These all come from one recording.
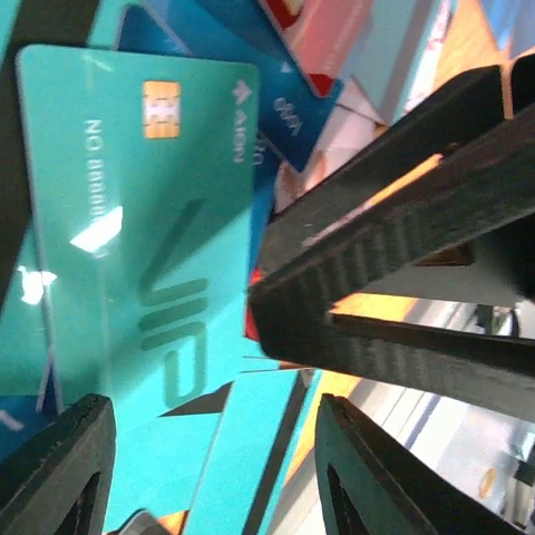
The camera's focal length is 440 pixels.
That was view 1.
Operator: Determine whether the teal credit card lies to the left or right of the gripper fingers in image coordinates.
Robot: left
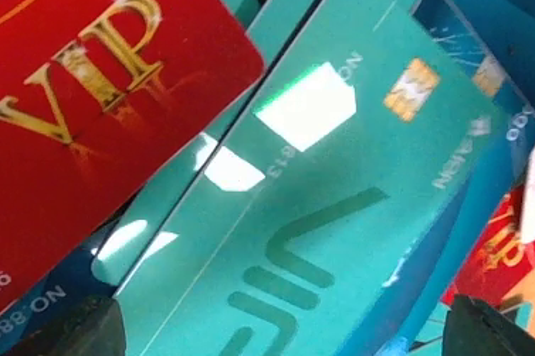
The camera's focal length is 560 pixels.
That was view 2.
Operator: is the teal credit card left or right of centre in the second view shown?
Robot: right
